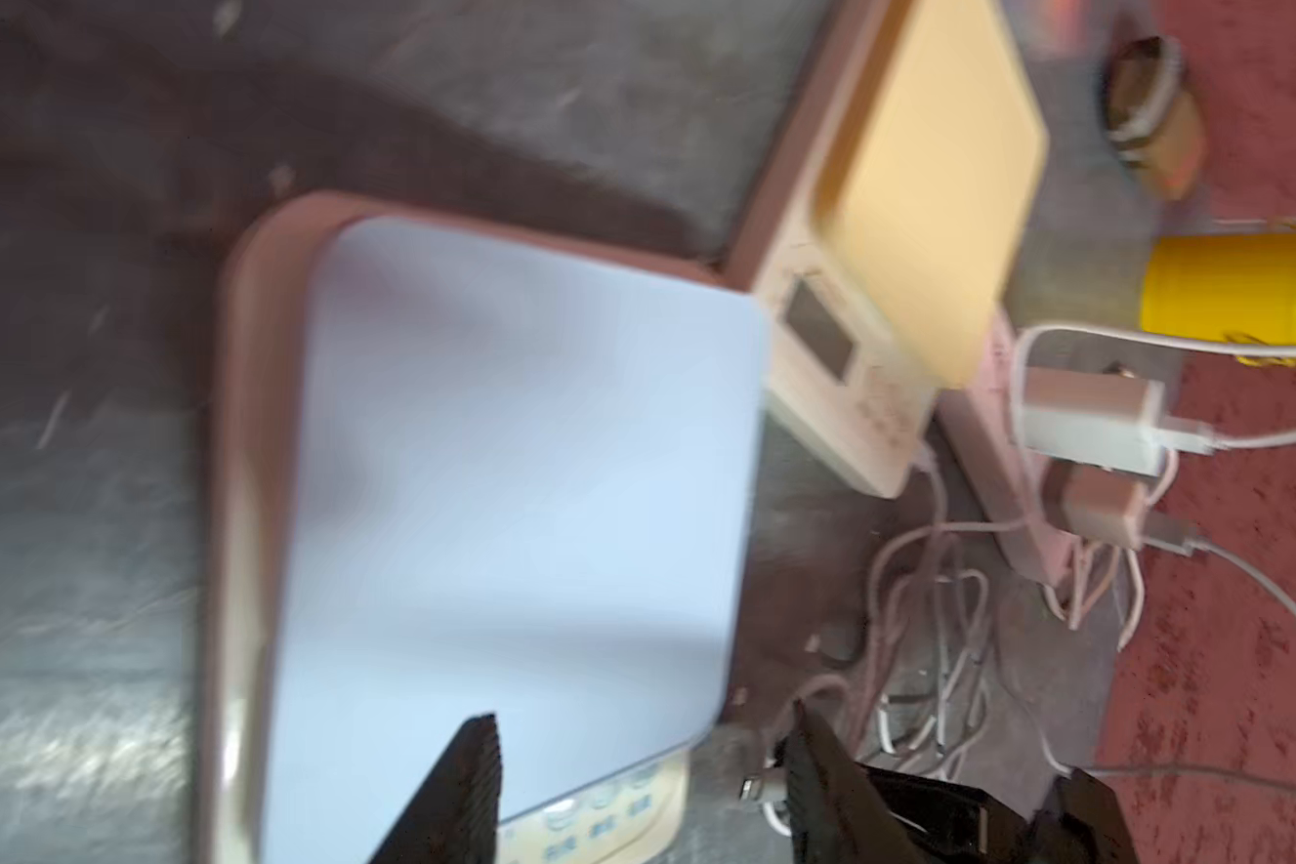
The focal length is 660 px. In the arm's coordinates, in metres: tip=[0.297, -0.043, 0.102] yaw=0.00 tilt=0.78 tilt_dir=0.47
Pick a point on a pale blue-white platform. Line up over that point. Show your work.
Pale blue-white platform: pixel (522, 503)
Spot straight below the gripper: (460, 598)
Error right in the picture ≈ 0.015 m
Error up in the picture ≈ 0.016 m
Picture right, in the arm's axes = (cos(yaw), sin(yaw)) = (cos(0.00), sin(0.00)) = (1.000, 0.000)
Picture up, in the arm's axes = (-sin(yaw), cos(yaw)) = (0.000, 1.000)
Move = error right · picture right + error up · picture up = 0.015 · (1.000, 0.000) + 0.016 · (0.000, 1.000) = (0.015, 0.016) m
Goal = tip + move = (0.297, -0.043) + (0.015, 0.016) = (0.312, -0.027) m
Distance to move = √(0.015² + 0.016²) = 0.022 m
Lined up before the move (within 0.02 m)? 0.022 ≥ 0.02, so no
